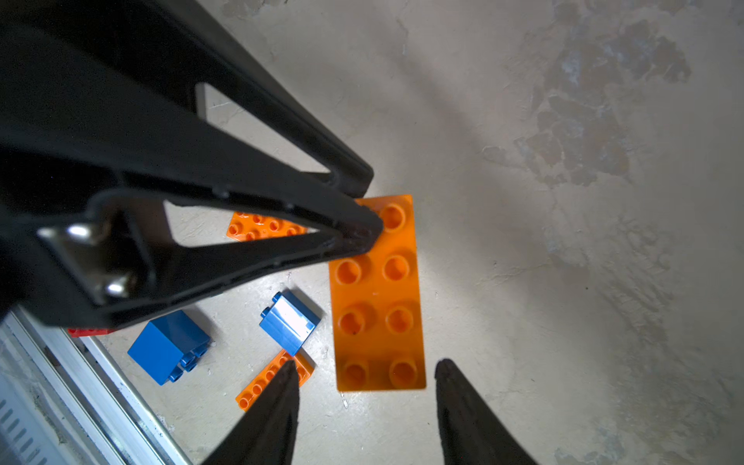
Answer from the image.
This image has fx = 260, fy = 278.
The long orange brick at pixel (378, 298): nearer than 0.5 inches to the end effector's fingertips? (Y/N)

N

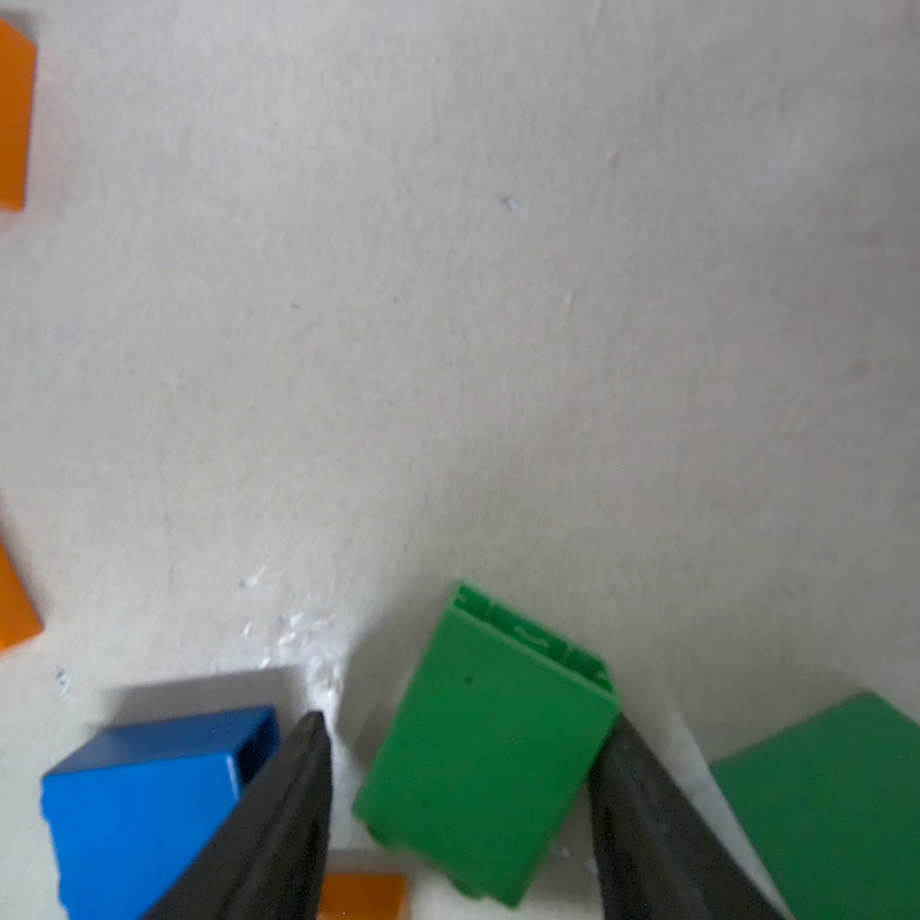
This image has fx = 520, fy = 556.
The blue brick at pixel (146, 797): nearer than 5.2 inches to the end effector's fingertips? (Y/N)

Y

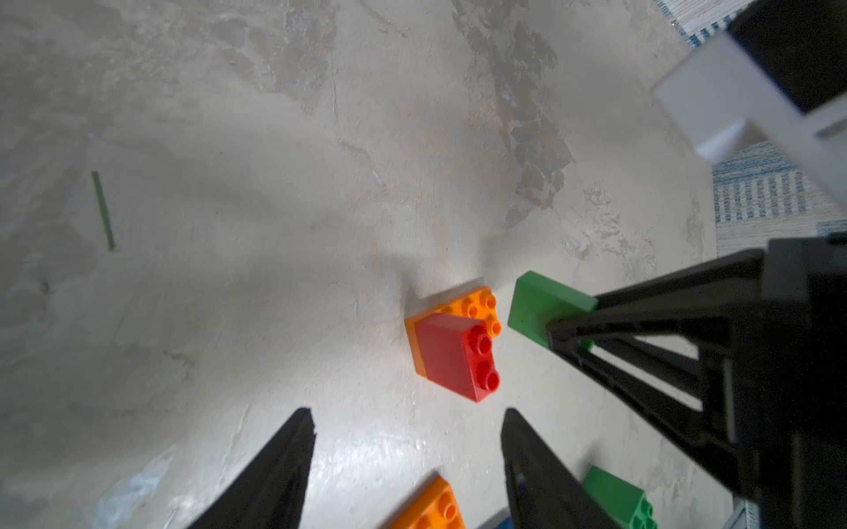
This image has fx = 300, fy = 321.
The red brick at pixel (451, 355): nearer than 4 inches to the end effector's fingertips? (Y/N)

Y

